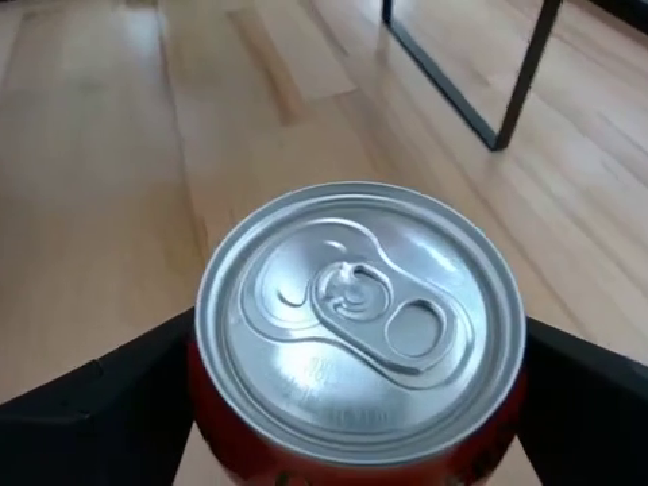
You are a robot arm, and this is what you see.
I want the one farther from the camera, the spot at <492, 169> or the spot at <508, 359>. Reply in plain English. Of the spot at <492, 169> and the spot at <508, 359>, the one sitting further away is the spot at <492, 169>.
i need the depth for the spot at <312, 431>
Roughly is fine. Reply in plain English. From the viewpoint of this photo, the spot at <312, 431> is 3 inches away.
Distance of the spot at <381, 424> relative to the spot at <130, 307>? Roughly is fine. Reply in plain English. distance from the spot at <130, 307> to the spot at <381, 424> is roughly 7 inches
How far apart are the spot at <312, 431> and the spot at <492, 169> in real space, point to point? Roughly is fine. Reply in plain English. Taking depth into account, the spot at <312, 431> and the spot at <492, 169> are 10 inches apart.
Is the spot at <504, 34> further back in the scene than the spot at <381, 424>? yep
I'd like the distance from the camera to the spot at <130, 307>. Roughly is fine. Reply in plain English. The spot at <130, 307> is at a depth of 8 inches.
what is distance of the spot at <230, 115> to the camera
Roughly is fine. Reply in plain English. Measured from the camera, the spot at <230, 115> is 12 inches away.
